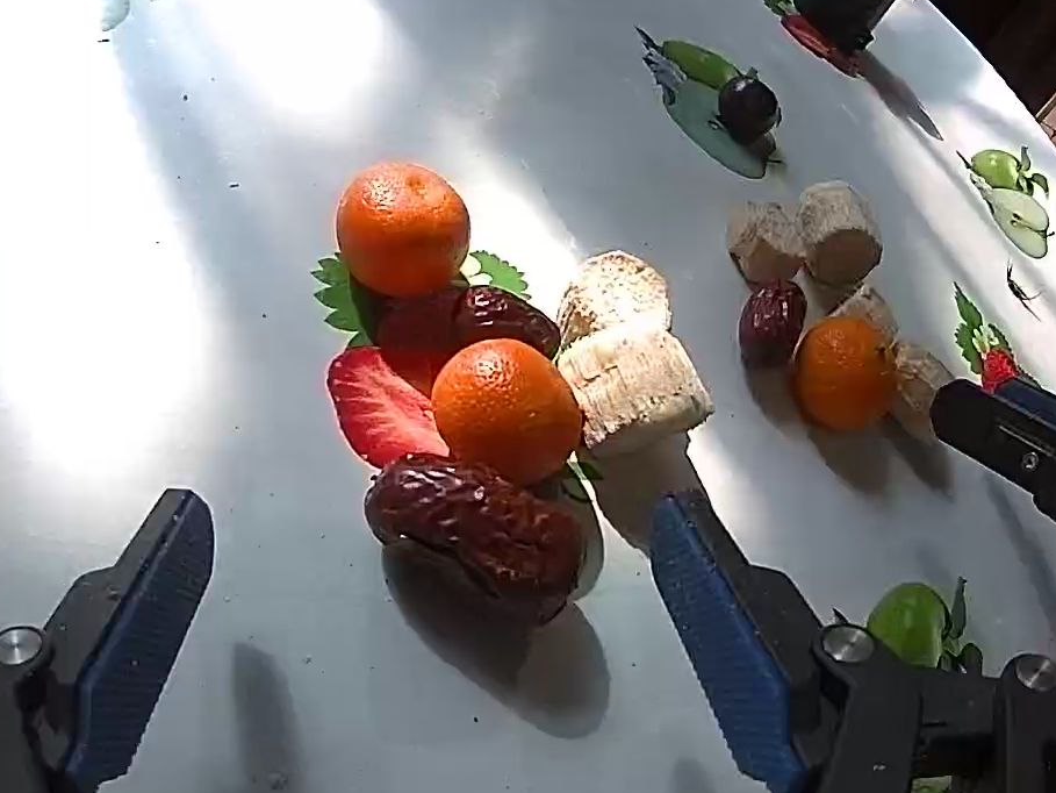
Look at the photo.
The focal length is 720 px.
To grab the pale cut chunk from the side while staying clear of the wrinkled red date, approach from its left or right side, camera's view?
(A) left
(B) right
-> (B)
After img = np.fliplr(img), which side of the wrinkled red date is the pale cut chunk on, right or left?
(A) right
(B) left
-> (B)
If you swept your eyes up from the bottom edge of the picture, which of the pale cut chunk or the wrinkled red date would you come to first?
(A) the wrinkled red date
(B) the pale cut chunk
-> (A)
